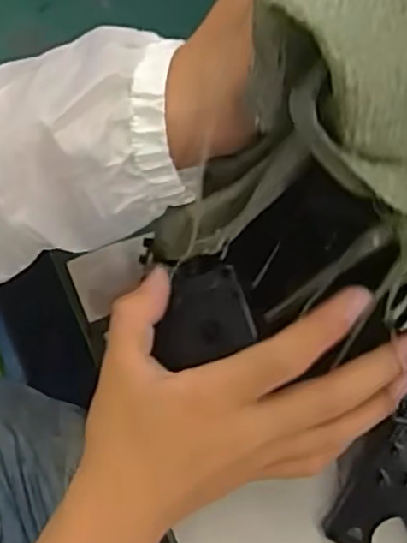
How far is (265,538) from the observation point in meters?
0.405

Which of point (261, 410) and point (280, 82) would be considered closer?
point (280, 82)

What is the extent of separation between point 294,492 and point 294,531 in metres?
0.024

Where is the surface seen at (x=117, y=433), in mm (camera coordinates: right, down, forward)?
(-43, 80, 320)

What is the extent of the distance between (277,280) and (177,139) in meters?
0.104

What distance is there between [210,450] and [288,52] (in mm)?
177

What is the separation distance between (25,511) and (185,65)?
34.4 centimetres

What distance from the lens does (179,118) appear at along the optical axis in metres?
0.311

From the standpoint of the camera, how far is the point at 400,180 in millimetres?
273

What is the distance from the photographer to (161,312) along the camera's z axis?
1.135 feet

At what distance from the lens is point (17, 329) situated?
1110 millimetres

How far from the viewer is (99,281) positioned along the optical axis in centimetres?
46.5

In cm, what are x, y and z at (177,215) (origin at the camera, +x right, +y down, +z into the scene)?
(-1.5, -2.8, 36.6)

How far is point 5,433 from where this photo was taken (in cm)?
51.7

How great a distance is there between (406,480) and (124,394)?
18.6cm

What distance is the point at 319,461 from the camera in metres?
0.353

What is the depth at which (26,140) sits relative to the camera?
0.311 metres

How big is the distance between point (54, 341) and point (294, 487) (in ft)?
2.478

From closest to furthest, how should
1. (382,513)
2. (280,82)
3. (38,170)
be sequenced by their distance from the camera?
(280,82) → (38,170) → (382,513)

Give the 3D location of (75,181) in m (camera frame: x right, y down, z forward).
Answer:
(-0.062, -0.042, 0.324)

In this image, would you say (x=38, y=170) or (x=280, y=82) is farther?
(x=38, y=170)

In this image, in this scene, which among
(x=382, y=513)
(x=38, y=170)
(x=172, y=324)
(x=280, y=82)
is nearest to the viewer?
(x=280, y=82)
